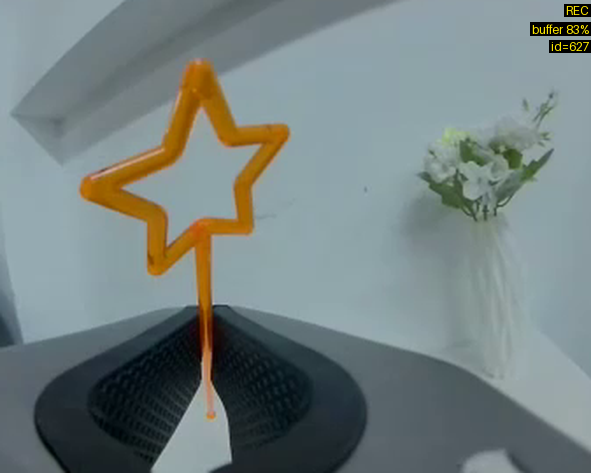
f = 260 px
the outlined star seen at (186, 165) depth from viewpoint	47.2 cm.
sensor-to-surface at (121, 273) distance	54.2 cm.
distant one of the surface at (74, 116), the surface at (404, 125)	The surface at (74, 116).
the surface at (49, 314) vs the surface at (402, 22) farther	The surface at (49, 314).
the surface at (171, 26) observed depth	39.3 cm.
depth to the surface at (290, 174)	44.0 cm.
